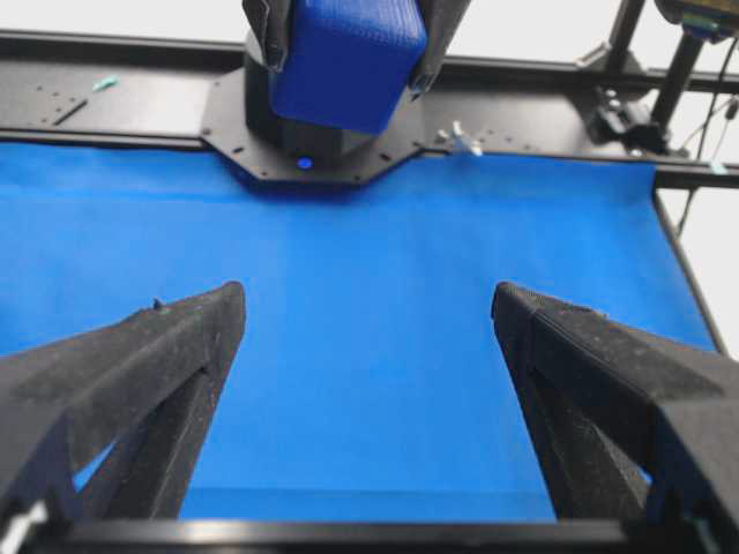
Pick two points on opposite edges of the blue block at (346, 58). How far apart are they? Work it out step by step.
Actual size: about 6.0 cm
Edges: (291, 50), (411, 69)
Size in pixels = sqrt((411 - 291)^2 + (69 - 50)^2) = 121 px
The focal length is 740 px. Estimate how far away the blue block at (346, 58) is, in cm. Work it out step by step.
Depth = focal length * actual size / size in pixels = 740 * 6.0 / 121 = 36.7 cm
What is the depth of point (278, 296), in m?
0.559
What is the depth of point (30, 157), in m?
0.630
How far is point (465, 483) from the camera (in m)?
0.468
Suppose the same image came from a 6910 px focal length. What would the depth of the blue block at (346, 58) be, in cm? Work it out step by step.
Depth = focal length * actual size / size in pixels = 6910 * 6.0 / 121 = 342.6 cm
